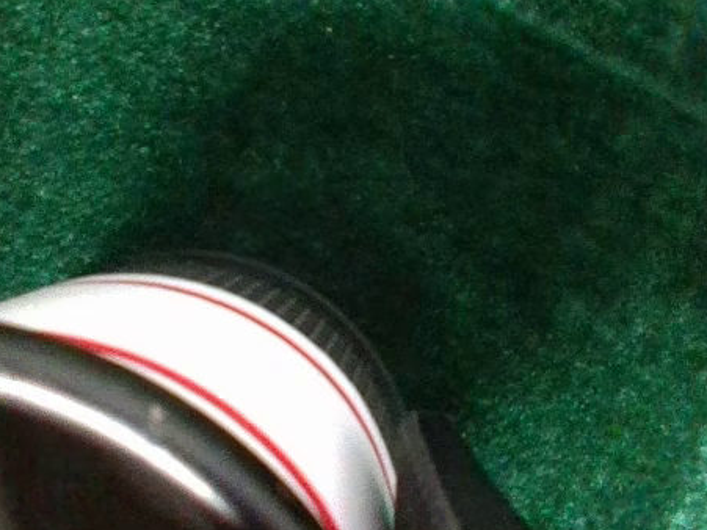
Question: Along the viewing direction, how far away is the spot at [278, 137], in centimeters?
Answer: The spot at [278, 137] sits about 17.8 centimeters away.

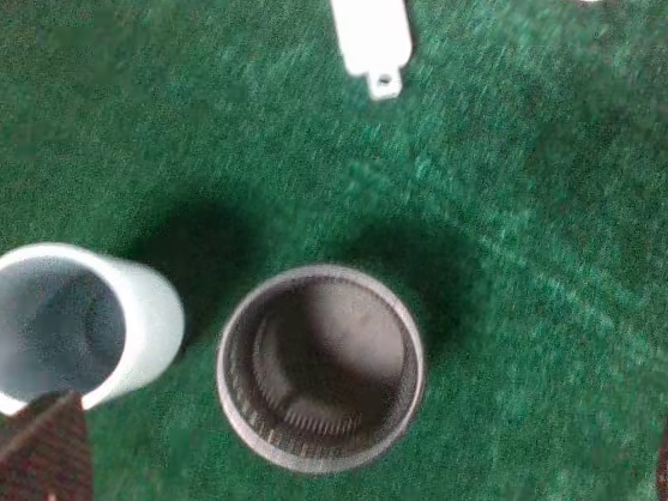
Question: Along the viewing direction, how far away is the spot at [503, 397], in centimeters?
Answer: The spot at [503, 397] sits about 39.4 centimeters away.

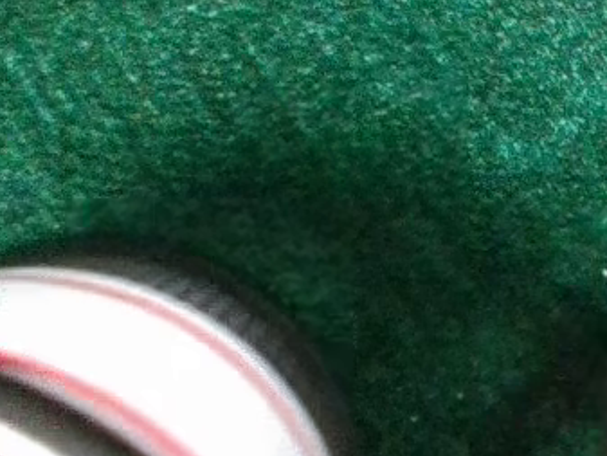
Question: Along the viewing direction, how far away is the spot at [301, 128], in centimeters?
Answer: The spot at [301, 128] sits about 16.7 centimeters away.

